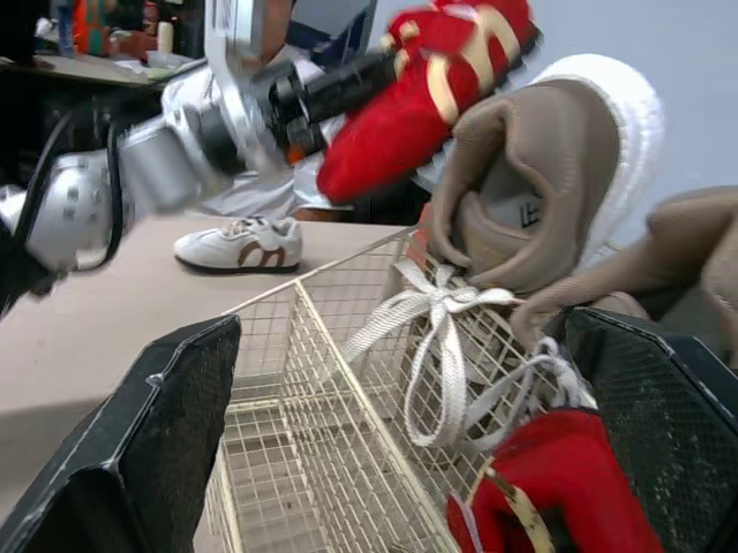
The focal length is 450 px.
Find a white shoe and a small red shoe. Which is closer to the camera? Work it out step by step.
White shoe: at (255, 244), depth ~ 54.8 cm
Small red shoe: at (459, 46), depth ~ 24.5 cm
Depths: 24.5 < 54.8
Answer: small red shoe
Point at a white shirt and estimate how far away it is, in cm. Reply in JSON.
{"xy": [275, 198], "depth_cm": 92.5}
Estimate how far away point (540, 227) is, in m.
0.21
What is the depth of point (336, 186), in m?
0.25
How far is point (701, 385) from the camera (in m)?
0.06
